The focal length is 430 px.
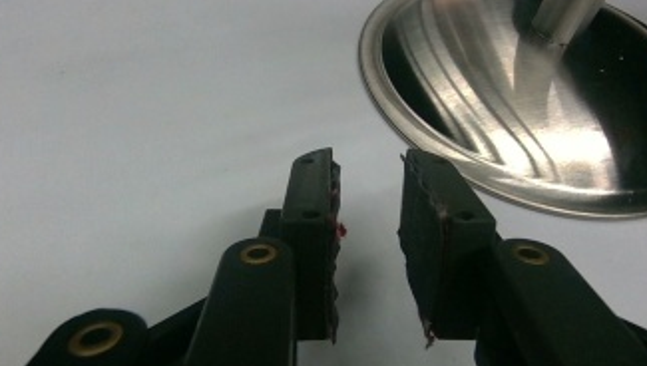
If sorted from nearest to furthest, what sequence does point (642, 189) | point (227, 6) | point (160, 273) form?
point (160, 273), point (642, 189), point (227, 6)

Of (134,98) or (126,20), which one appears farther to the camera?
(126,20)

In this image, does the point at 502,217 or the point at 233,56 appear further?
the point at 233,56

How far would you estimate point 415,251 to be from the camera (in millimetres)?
87

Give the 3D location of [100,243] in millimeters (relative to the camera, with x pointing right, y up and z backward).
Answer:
(-63, -17, -123)

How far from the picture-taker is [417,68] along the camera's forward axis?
172 mm

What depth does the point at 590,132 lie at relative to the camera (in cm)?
15.6

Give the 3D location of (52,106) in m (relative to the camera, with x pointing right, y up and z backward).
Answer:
(-0.096, 0.027, -0.153)

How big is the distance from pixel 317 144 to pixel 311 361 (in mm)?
71

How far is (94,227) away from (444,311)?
101 mm

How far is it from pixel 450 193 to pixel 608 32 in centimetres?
17.0

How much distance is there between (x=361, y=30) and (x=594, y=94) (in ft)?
0.322

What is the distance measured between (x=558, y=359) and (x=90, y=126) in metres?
0.152

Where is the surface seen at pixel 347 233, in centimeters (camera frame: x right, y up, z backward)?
(0.7, -1.5, -12.9)

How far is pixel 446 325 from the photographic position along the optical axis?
76 millimetres

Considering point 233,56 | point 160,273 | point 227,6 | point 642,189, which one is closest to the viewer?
point 160,273

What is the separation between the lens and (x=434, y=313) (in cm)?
7.5

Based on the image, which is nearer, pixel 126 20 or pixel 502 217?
pixel 502 217

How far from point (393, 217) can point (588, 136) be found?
8.2cm

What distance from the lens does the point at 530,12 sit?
0.199 m

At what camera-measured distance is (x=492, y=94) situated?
0.543 feet

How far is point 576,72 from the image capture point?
175mm

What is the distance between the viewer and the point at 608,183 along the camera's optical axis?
0.467 ft
